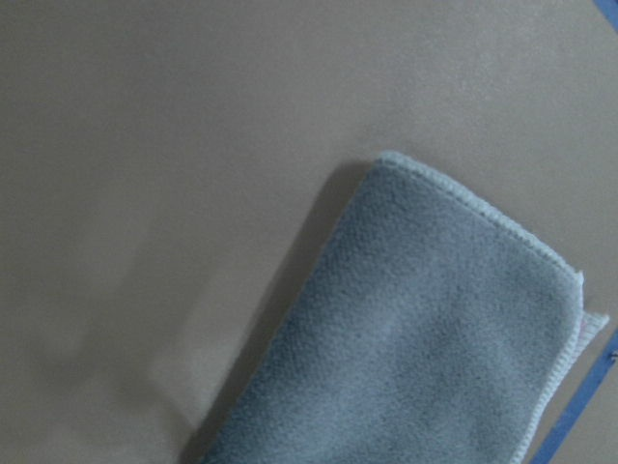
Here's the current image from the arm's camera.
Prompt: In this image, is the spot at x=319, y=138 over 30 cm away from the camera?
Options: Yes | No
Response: No

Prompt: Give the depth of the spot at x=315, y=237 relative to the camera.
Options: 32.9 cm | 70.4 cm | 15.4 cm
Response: 15.4 cm

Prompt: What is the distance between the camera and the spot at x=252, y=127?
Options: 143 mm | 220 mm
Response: 143 mm

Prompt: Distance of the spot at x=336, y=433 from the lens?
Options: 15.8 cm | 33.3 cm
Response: 15.8 cm

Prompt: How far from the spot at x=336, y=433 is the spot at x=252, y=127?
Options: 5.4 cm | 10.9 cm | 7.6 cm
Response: 10.9 cm

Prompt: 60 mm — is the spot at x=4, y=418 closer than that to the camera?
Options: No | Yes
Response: No

